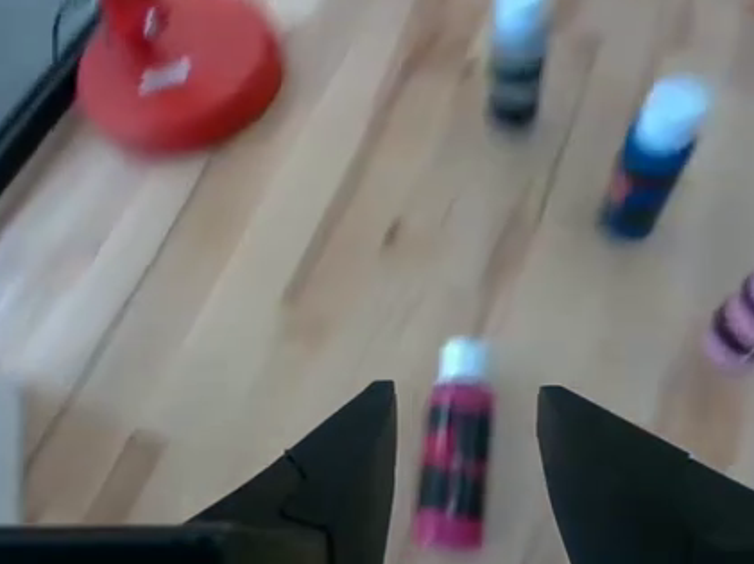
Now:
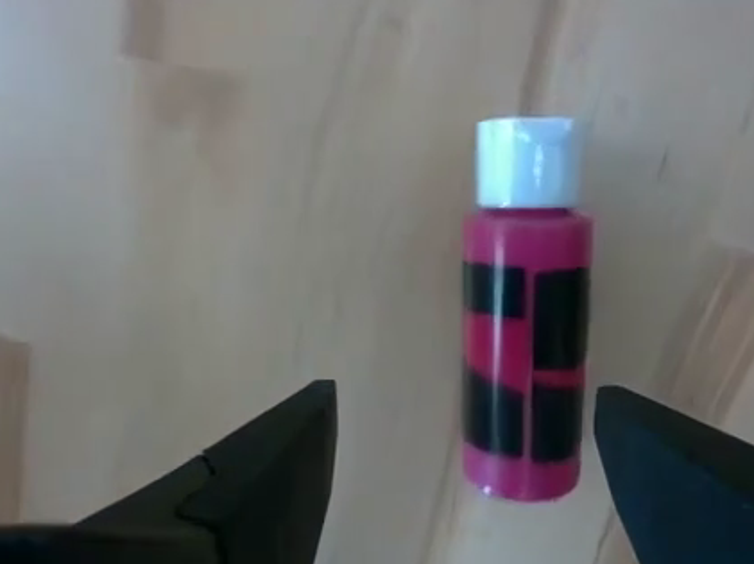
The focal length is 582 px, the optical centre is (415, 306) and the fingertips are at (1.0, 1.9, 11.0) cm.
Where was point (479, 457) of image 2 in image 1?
[424, 519]
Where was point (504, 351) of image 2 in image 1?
[445, 450]
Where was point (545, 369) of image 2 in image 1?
[467, 461]
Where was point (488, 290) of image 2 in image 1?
[439, 419]
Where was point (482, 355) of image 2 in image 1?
[432, 453]
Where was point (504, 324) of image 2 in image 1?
[446, 435]
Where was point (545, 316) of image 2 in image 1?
[466, 433]
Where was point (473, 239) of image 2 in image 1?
[435, 395]
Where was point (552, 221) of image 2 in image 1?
[474, 387]
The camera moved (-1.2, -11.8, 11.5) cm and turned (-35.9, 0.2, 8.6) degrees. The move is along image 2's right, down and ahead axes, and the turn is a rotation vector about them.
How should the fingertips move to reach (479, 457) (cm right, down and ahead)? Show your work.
Same point in image 1: (424, 519)
Lens distortion: small
Corrected for the turn = (424, 519) rotated by (35.9, -0.2, -8.6) degrees = (425, 139)
Disparity in y = 139 - 457 = -318 px
Pixels from centre = 139 - 306 = -167 px
Depth = (focal length * move down - pixels from centre * move ahead) / disparity = (582 * (-11.8) - (-167) * 11.5) / (-318) = (-6867.6 - (-1920.5)) / (-318) = -4947.1 / (-318) = 15.6 cm
Right of the camera = (x - centre x) * depth / focal length = (479 - 415) * 15.6 / 582 = 1.7 cm
Down from the camera = (y - centre y) * depth / focal length = (457 - 306) * 15.6 / 582 = 4.0 cm
From the fingertips = (right, down, depth) - fingertips = (1.7, 4.0, 15.6) - (1.0, 1.9, 11.0) = (0.7, 2.1, 4.6) cm
Would the fingertips close on that exact spot? no
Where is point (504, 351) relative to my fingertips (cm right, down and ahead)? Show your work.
Same point in image 1: (445, 450)
Lens distortion: small
Corrected for the turn = (445, 450) rotated by (35.9, -0.2, -8.6) degrees = (437, 66)
Disparity in y = 66 - 351 = -285 px
Pixels from centre = 66 - 306 = -240 px
Depth = (focal length * move down - pixels from centre * move ahead) / disparity = (582 * (-11.8) - (-240) * 11.5) / (-285) = (-6867.6 - (-2760)) / (-285) = -4107.6 / (-285) = 14.4 cm
Right of the camera = (x - centre x) * depth / focal length = (504 - 415) * 14.4 / 582 = 2.2 cm
Down from the camera = (y - centre y) * depth / focal length = (351 - 306) * 14.4 / 582 = 1.1 cm
From the fingertips = (right, down, depth) - fingertips = (2.2, 1.1, 14.4) - (1.0, 1.9, 11.0) = (1.2, -0.8, 3.4) cm
Would the fingertips close on that exact spot? no
